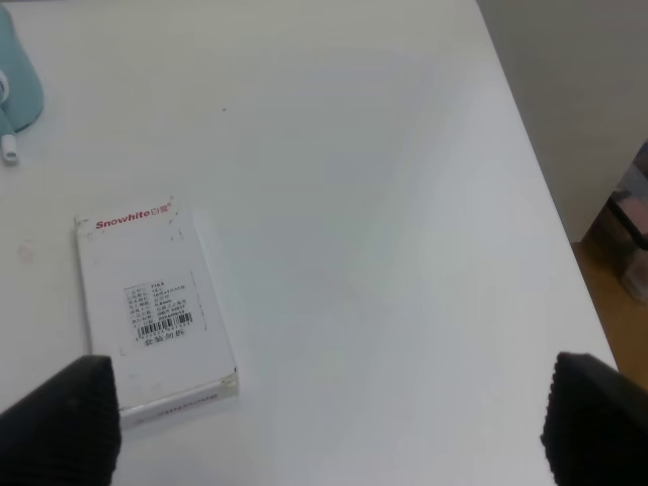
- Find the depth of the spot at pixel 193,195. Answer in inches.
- 17.9 inches
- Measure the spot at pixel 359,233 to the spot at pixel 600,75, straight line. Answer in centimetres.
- 65.3 centimetres
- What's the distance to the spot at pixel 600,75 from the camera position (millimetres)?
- 913 millimetres
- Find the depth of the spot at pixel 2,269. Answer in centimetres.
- 41.2 centimetres
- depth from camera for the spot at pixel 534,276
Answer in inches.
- 16.5 inches
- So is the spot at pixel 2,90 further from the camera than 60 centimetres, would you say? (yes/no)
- no
